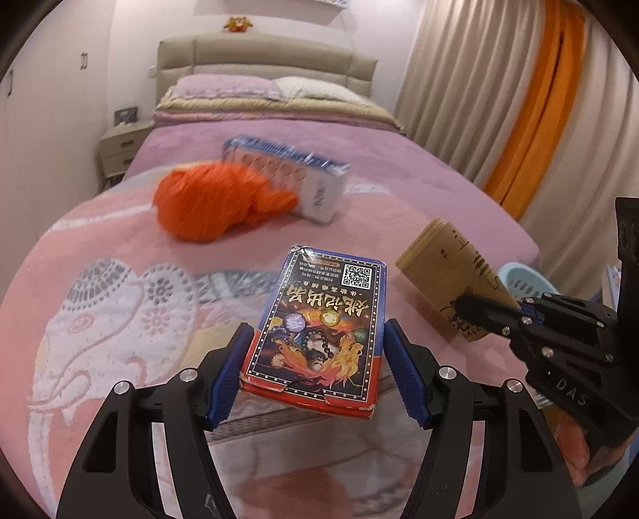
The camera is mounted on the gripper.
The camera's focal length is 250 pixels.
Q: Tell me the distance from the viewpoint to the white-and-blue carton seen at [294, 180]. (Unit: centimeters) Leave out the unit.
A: 22.4
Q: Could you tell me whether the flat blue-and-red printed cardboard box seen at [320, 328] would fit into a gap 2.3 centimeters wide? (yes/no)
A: no
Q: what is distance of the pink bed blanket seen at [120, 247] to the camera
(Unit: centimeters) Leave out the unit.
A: 17.2
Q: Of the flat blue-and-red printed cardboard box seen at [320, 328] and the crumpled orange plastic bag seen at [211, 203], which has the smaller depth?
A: flat blue-and-red printed cardboard box
